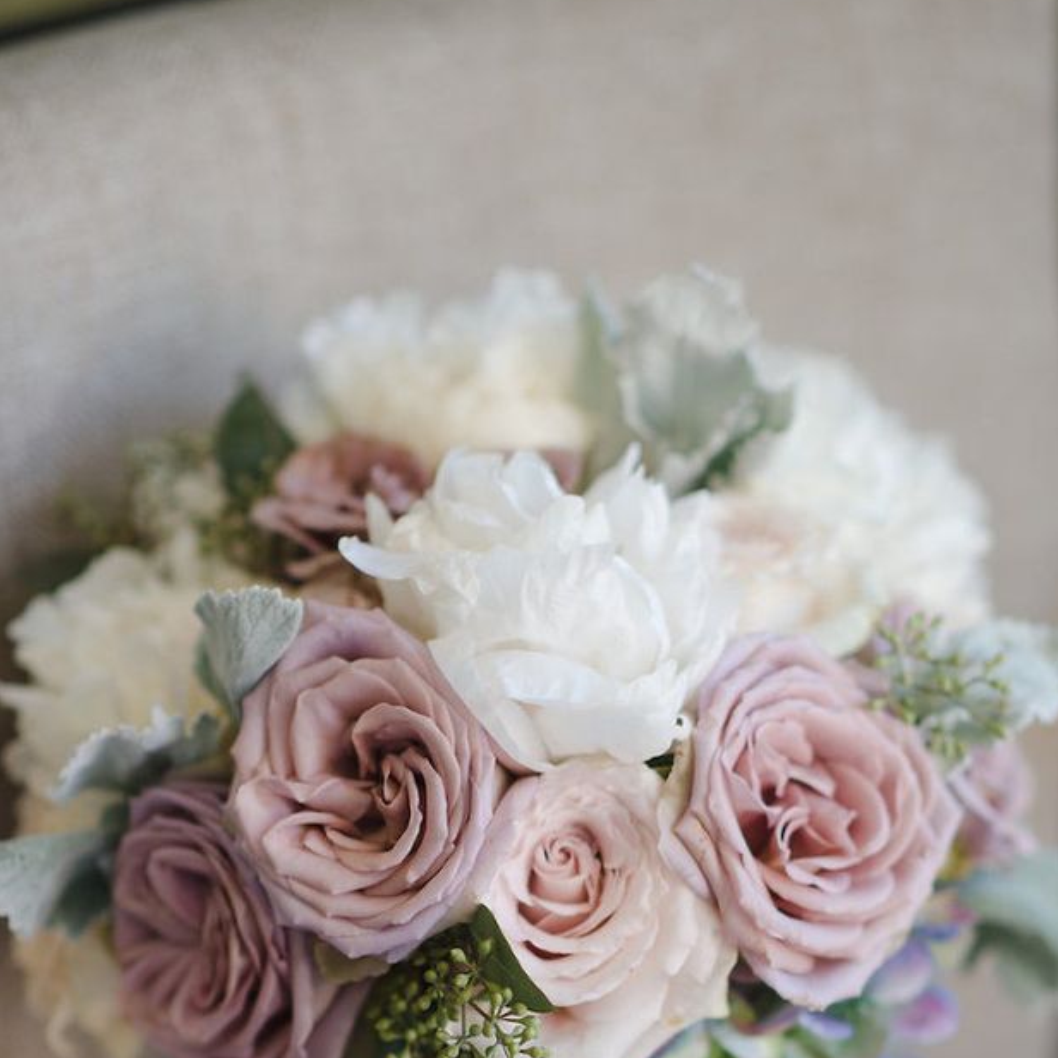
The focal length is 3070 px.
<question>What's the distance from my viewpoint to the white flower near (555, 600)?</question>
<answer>24 inches</answer>
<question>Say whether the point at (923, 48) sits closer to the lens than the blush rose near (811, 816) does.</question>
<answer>No</answer>
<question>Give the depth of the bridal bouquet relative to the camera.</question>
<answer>25 inches</answer>
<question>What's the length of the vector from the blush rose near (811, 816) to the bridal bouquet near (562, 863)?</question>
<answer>2 inches</answer>
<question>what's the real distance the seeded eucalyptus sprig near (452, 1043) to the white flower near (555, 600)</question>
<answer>4 inches</answer>
